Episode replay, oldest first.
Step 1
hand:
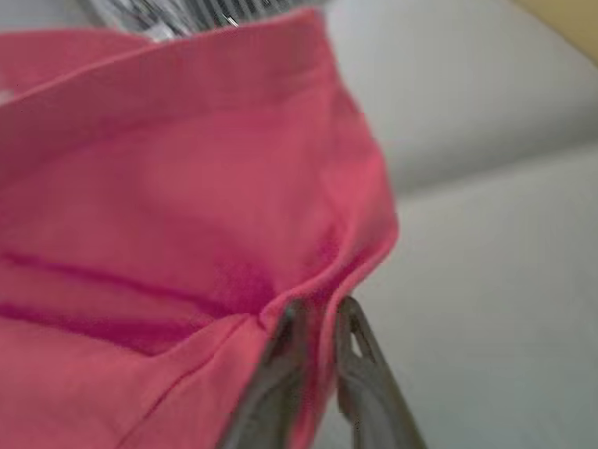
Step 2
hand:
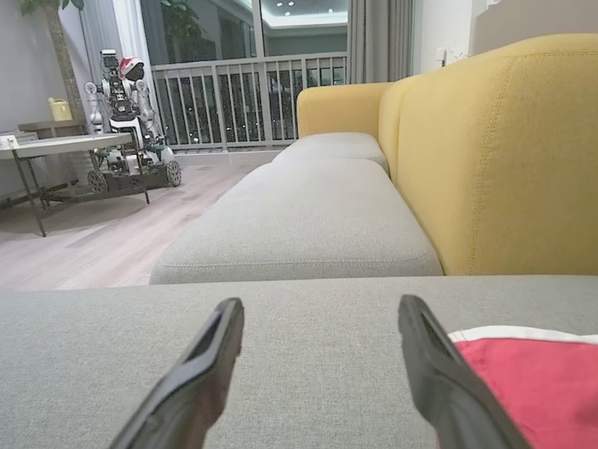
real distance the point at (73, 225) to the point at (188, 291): 217.2 cm
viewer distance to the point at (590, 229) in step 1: 21.7 cm
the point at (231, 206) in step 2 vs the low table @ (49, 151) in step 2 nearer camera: the point at (231, 206) in step 2
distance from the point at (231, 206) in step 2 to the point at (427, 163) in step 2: 48.8 cm
